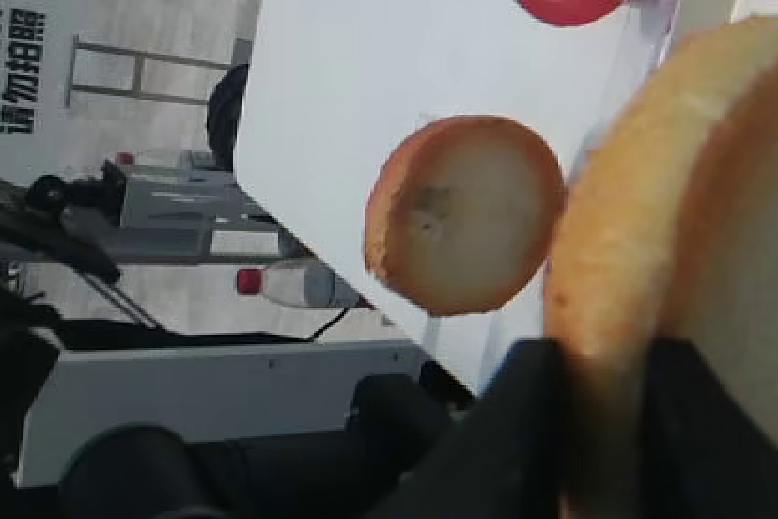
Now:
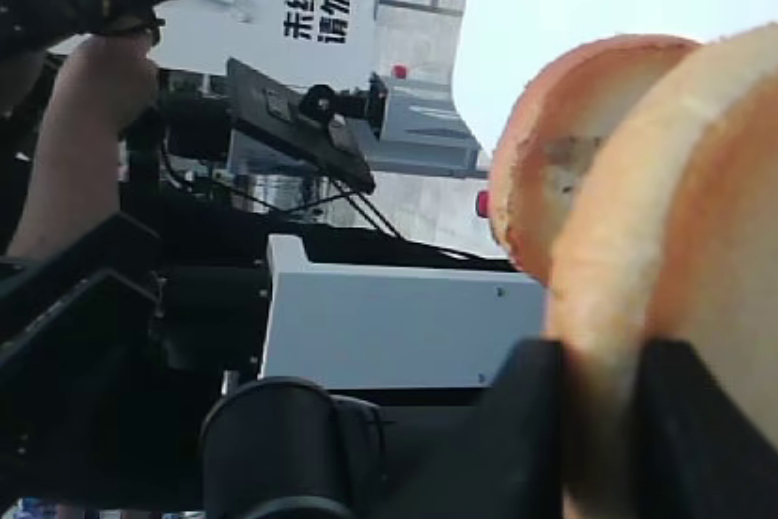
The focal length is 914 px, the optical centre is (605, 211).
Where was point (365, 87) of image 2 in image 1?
[99, 175]
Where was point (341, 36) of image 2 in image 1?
[26, 126]
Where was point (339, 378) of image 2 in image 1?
hidden
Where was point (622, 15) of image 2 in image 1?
[419, 99]
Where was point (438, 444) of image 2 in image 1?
[293, 461]
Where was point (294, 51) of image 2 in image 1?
out of view
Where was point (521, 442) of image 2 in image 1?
on the gripper
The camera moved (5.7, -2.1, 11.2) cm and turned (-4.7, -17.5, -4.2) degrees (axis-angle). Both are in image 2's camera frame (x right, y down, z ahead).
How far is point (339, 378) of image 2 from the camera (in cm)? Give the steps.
In image 1: hidden, so can't triangulate
Estimated depth ~ 89.6 cm
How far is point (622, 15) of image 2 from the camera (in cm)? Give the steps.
In image 1: (419, 99)
Lens distortion: small
With the camera's turn undone = (419, 99) rotated by (4.7, 17.5, 4.2) degrees = (712, 20)
Disparity in x = 712 - 622 = 90 px
Pixels from centre = 712 - 605 = 107 px
Depth = (focal length * move right - pixels from centre * move ahead) / disparity = (914 * 5.7 - 107 * 11.2) / 90 = (5209.8 - 1198.4) / 90 = 4011.4 / 90 = 44.6 cm
